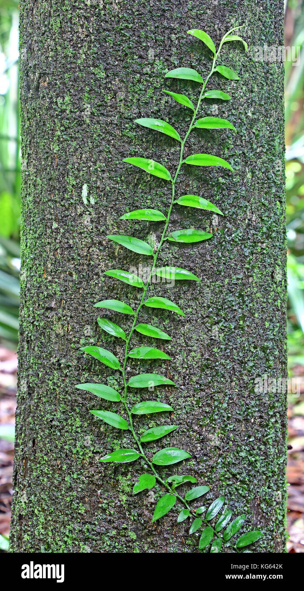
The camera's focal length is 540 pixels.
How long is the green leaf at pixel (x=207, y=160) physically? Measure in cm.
About 4.4 cm, I think.
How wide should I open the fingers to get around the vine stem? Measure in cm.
roughly 0.3 cm
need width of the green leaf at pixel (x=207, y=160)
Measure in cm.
It's about 1.2 cm across.
